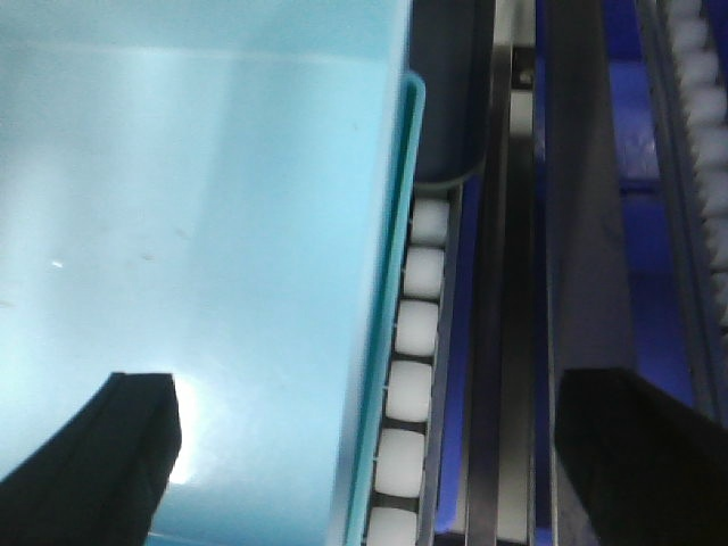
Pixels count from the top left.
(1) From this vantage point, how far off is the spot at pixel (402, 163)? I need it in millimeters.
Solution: 210 millimeters
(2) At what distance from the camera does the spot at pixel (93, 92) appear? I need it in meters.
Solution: 0.269 meters
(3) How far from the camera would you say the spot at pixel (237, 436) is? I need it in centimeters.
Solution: 22.9 centimeters
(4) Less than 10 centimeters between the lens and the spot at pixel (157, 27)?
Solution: nope
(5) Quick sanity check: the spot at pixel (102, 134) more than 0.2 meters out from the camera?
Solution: yep
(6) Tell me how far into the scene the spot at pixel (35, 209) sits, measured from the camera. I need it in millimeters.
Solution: 262 millimeters
